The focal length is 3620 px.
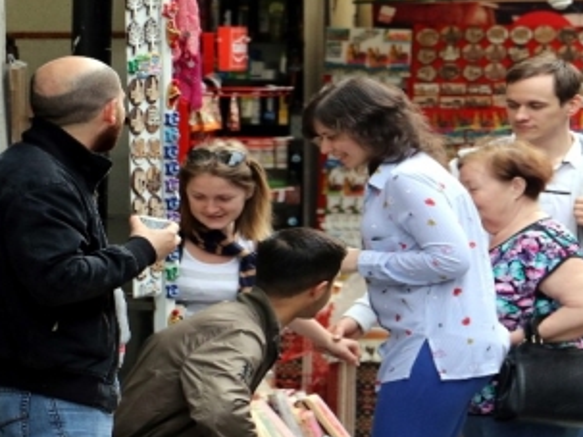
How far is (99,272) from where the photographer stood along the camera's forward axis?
29.3 ft

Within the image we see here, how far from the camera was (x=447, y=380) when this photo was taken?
1031 cm

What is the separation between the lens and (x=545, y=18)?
17700mm

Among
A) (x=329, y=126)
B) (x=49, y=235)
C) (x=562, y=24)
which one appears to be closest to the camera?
(x=49, y=235)

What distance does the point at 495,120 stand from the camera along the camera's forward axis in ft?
59.0

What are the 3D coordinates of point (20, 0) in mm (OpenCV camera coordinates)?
(-958, -768, 12802)

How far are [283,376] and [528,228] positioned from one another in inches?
175

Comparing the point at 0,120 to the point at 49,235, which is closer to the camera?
the point at 49,235

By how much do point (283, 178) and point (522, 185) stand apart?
23.3 ft

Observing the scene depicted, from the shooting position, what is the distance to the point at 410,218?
10346mm

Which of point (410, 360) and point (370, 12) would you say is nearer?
point (410, 360)

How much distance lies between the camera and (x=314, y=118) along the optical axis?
1057 centimetres

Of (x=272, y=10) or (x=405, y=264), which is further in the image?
(x=272, y=10)

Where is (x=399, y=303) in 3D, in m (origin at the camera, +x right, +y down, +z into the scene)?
(0.31, 0.25, 10.49)

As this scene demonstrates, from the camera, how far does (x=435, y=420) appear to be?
10320 millimetres

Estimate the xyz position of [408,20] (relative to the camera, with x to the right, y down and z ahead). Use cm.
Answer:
(59, -100, 1828)

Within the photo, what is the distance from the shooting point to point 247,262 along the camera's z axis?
491 inches

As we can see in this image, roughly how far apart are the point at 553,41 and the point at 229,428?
8161 mm

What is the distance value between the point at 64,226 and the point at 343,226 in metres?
8.98

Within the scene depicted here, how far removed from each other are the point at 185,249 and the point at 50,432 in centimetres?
342

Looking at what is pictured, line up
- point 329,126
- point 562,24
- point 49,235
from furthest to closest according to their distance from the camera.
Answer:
point 562,24, point 329,126, point 49,235

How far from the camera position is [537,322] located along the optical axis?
35.2 feet

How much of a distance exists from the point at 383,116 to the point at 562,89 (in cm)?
161
